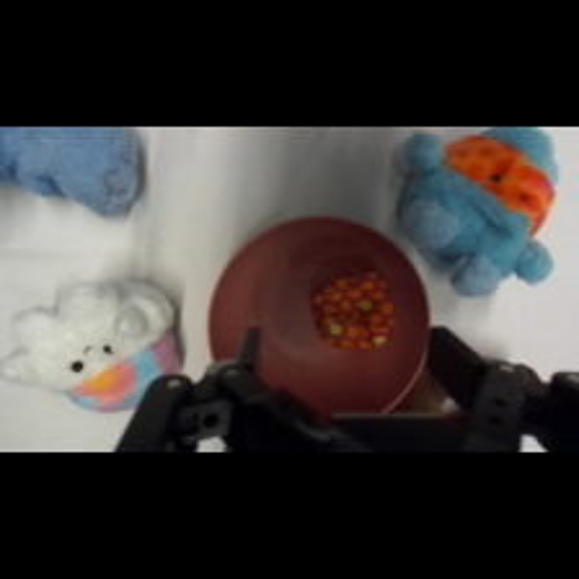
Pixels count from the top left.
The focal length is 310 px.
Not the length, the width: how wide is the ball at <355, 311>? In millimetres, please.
73 millimeters
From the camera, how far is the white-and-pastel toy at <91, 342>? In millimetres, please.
250 millimeters
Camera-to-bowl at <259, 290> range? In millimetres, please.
289 millimeters
